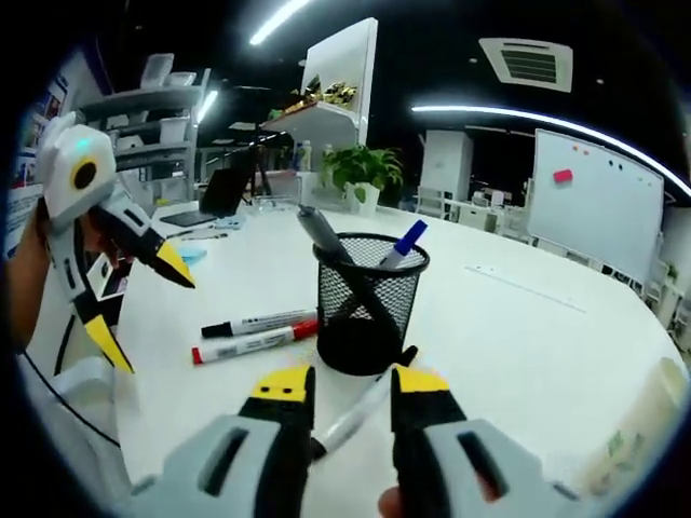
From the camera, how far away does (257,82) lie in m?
2.735

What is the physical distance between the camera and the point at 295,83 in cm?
287.7

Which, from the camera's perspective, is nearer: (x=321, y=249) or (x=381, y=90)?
(x=321, y=249)

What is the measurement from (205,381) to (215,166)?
7134 mm

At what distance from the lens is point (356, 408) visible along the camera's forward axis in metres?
0.139

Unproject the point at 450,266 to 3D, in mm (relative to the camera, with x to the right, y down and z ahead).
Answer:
(197, 14, 443)

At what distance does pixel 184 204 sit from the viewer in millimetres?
1184

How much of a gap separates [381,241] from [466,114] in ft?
16.859

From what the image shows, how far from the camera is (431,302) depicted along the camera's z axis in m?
0.298

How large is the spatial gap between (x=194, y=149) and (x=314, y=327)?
7.418 ft

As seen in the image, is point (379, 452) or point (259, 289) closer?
point (379, 452)

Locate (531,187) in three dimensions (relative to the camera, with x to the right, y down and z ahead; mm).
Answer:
(907, -370, 870)

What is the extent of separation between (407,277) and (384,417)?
3.98 inches

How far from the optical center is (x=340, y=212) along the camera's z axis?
977 millimetres

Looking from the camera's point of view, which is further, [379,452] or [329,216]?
[329,216]

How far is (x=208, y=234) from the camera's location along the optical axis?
497 millimetres

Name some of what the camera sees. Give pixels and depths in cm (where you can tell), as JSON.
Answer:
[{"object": "paper cup", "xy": [637, 426]}, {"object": "mesh pen holder", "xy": [370, 304]}, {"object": "table", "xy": [518, 334], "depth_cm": 22.5}, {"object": "silver pen", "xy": [356, 416], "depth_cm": 13.2}]

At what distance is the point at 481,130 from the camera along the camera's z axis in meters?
4.104
